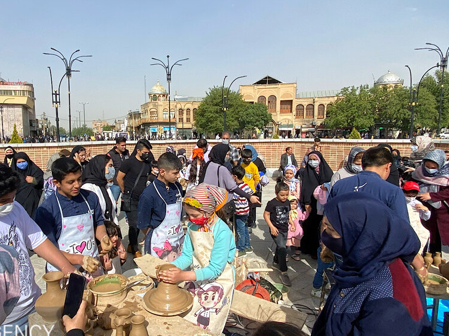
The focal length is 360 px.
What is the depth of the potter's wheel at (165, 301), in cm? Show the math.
Opposite edges: (143, 298), (193, 298)
Actual size: about 32.5 cm
Apparent size = 193 - 143 = 50 px
Distance = focal length * actual size / apparent size = 360 * 32.5 / 50 = 234.0 cm
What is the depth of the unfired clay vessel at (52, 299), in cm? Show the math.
Opposite edges: (55, 270), (46, 322)
Actual size: about 31.7 cm
Apparent size = sqrt((55 - 46)^2 + (322 - 270)^2) = 53 px
Distance = focal length * actual size / apparent size = 360 * 31.7 / 53 = 215.3 cm
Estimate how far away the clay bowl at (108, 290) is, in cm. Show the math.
Opposite edges: (89, 289), (128, 289)
Actual size: about 29.1 cm
Apparent size = 128 - 89 = 39 px
Distance = focal length * actual size / apparent size = 360 * 29.1 / 39 = 268.6 cm
